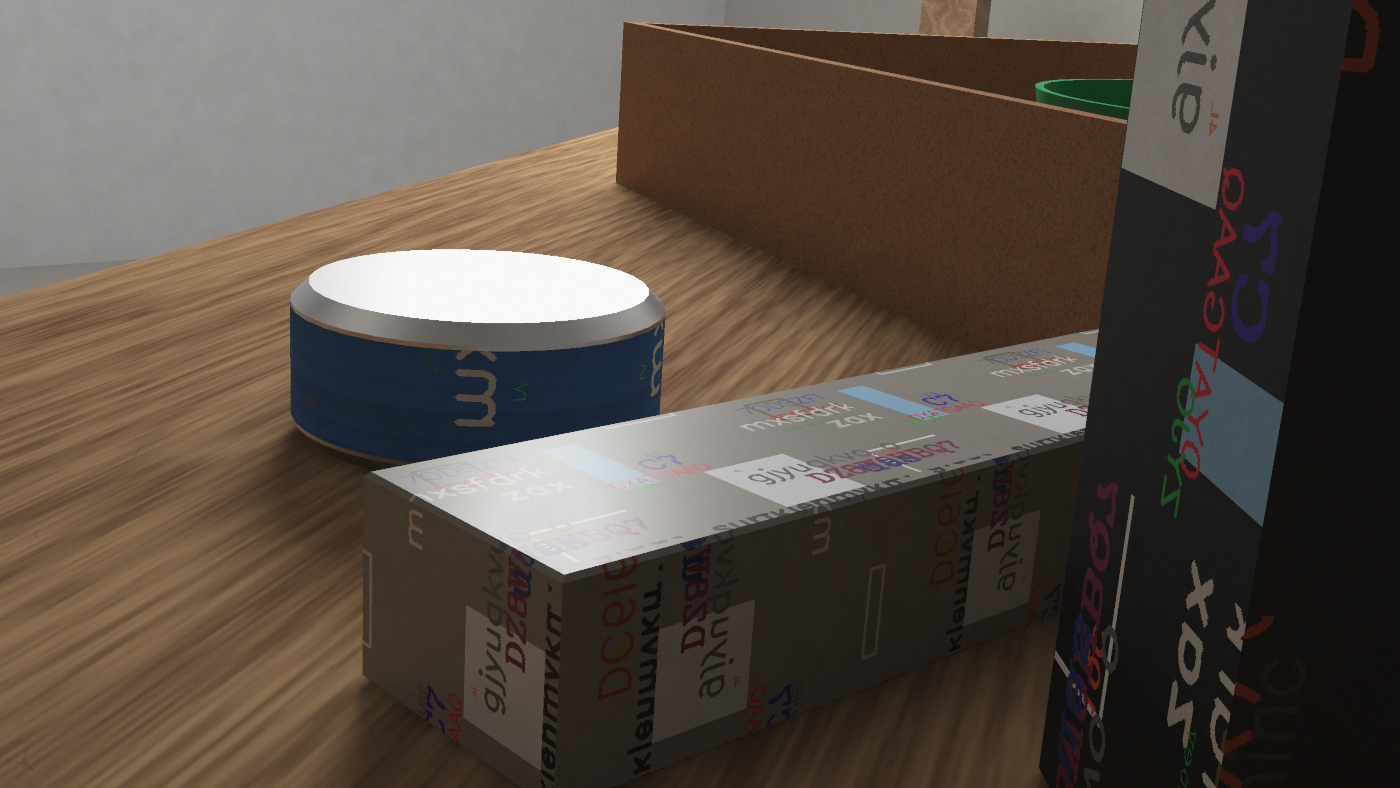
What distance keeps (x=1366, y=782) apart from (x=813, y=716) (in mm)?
93

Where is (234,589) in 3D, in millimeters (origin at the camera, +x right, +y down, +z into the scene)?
(-81, 34, 276)

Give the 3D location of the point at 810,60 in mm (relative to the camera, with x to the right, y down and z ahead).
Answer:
(39, -119, 566)

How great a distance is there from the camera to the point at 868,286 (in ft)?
1.758

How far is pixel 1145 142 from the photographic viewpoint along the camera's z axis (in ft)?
0.650

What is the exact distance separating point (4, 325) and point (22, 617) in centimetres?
20.0

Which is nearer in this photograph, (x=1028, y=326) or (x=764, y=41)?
(x=1028, y=326)

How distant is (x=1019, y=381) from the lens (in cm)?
31.1

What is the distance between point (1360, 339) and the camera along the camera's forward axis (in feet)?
0.508

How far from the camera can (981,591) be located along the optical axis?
268mm

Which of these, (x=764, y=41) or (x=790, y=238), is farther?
(x=764, y=41)

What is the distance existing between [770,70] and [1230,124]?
17.11 inches

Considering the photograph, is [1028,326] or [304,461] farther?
[1028,326]

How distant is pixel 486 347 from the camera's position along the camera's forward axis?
32.4 centimetres

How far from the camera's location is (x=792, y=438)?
26.6cm

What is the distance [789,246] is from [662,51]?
0.149 metres

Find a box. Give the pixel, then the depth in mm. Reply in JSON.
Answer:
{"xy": [721, 560], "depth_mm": 222}

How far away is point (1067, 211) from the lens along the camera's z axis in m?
0.433
